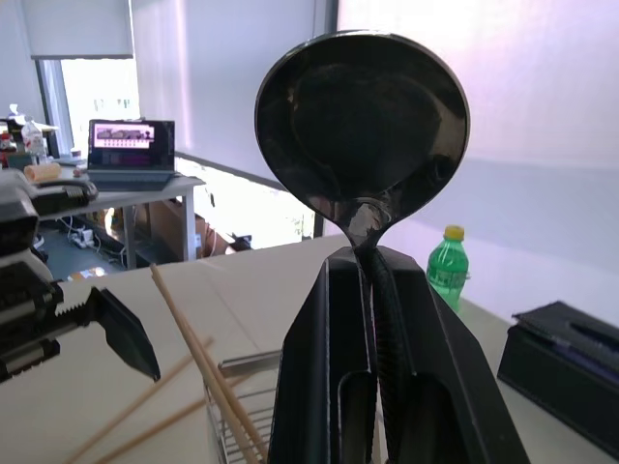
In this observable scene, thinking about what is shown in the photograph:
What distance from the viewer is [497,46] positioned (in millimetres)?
741

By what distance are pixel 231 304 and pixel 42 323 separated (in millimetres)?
395

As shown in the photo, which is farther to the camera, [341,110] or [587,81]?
[587,81]

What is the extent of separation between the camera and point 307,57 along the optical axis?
0.095 metres

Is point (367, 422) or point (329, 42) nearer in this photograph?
point (367, 422)

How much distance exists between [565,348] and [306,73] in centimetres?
47.0

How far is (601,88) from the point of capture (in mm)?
627

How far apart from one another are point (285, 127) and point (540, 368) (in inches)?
18.89

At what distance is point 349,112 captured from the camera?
3.96 inches

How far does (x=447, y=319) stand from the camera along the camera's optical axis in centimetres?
6.9

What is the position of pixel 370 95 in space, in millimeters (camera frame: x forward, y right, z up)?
(98, 17, 35)

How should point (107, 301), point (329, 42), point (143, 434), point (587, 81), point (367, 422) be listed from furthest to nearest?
point (587, 81), point (143, 434), point (107, 301), point (329, 42), point (367, 422)

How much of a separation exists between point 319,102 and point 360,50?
1.6 centimetres

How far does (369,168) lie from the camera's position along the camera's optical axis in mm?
104

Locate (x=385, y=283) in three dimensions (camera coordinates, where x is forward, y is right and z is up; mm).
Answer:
(76, 16, -10)

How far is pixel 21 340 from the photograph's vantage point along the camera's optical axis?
21.7 cm

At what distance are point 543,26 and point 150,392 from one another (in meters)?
0.852

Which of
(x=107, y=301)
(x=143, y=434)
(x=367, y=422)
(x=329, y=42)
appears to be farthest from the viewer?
(x=143, y=434)

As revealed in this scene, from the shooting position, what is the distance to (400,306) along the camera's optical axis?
0.227 feet

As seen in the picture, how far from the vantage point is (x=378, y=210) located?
0.101 metres

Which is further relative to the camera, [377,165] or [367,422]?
[377,165]

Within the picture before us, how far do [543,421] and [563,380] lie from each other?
0.054m

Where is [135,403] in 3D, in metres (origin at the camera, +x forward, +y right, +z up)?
(0.414, -0.185, -0.189)
